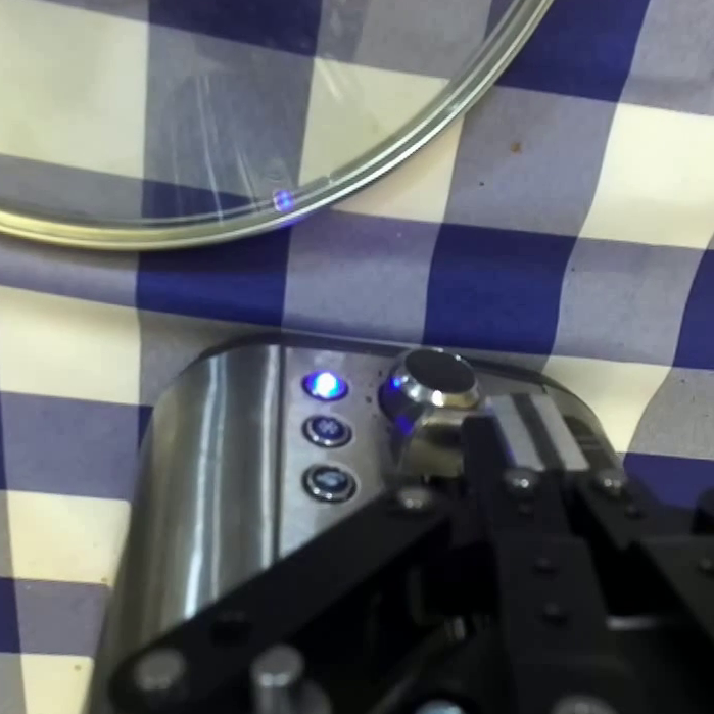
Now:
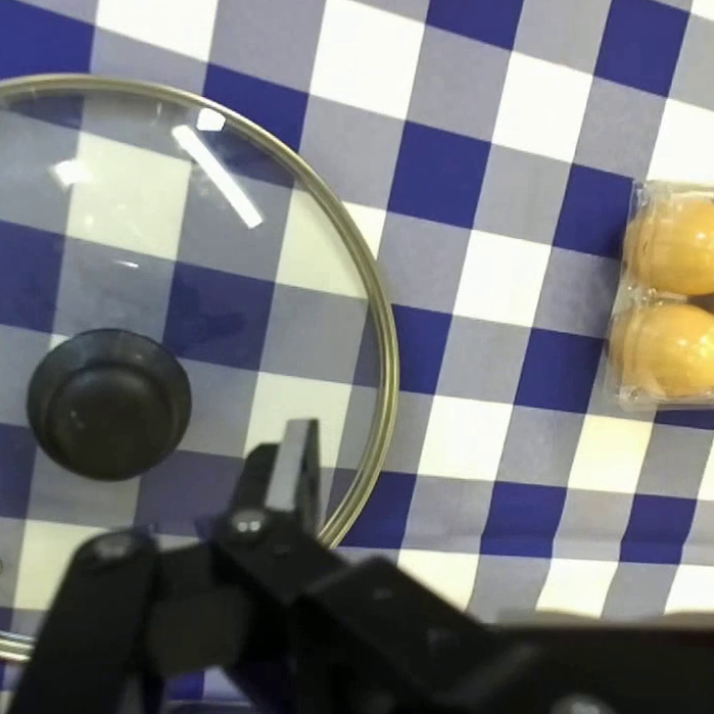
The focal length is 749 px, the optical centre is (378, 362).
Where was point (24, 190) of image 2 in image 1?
out of view
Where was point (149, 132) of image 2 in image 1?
out of view
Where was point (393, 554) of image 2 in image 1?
[604, 110]
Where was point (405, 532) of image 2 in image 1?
[629, 69]
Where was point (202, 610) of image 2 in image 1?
on the gripper
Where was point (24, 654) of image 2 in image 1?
out of view
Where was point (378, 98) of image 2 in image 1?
out of view
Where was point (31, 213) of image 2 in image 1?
out of view
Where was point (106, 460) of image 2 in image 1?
out of view
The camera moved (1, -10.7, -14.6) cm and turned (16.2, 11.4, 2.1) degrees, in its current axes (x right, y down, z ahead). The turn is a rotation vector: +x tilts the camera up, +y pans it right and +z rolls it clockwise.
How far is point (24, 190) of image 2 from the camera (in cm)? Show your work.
Match in image 1: out of view, so can't triangulate
Depth ≈ 29.2 cm
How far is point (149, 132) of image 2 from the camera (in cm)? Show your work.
Match in image 1: out of view, so can't triangulate
Depth ≈ 29.9 cm
